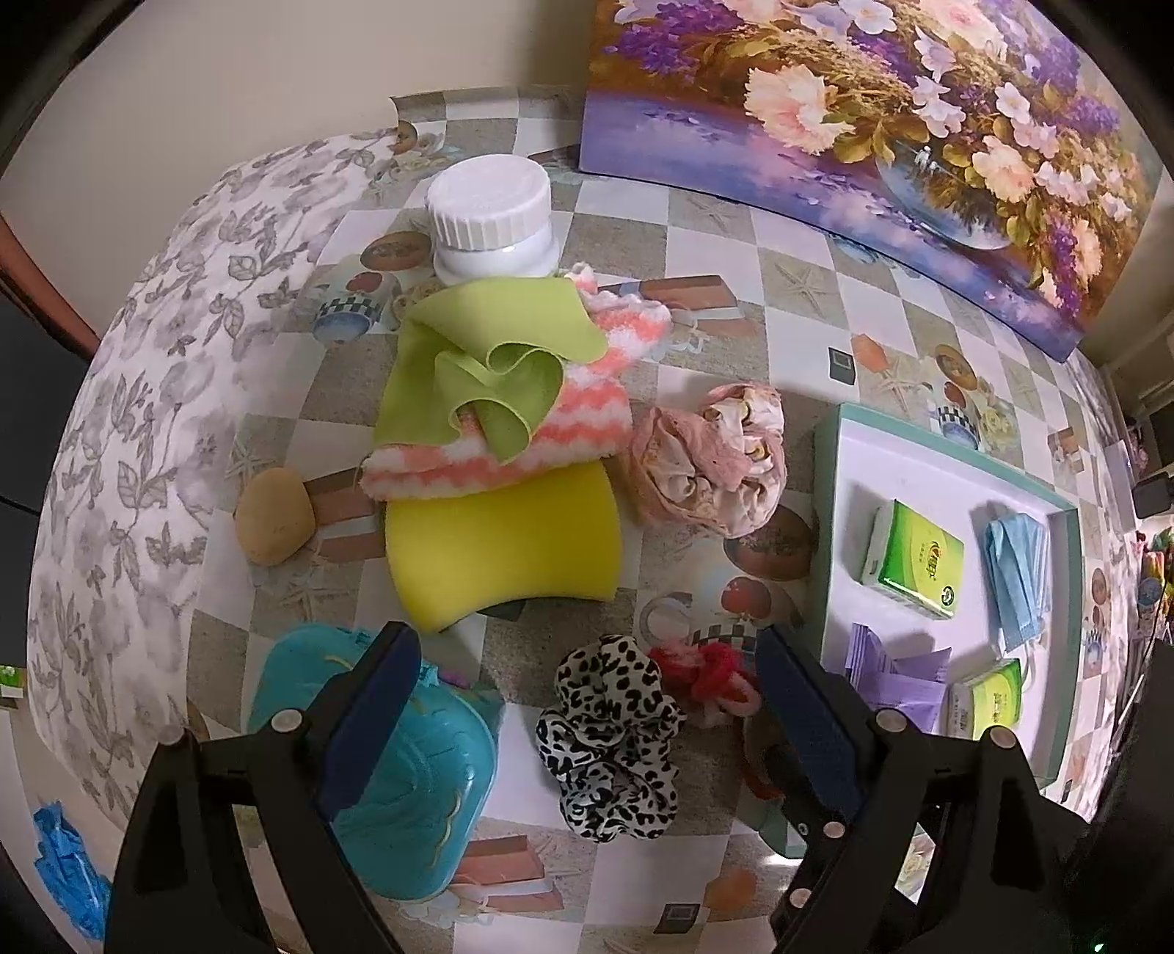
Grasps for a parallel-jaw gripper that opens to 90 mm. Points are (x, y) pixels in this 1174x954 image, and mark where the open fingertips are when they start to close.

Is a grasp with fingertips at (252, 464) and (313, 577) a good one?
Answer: Yes

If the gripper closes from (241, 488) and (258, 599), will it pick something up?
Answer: No

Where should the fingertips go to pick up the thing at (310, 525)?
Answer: [[256, 583], [302, 454]]

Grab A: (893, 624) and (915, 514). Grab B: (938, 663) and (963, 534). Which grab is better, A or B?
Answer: A

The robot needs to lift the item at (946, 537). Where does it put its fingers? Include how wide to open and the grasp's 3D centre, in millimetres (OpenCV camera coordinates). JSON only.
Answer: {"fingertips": [[886, 638], [915, 500]], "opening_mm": 86, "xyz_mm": [182, 36, 208]}

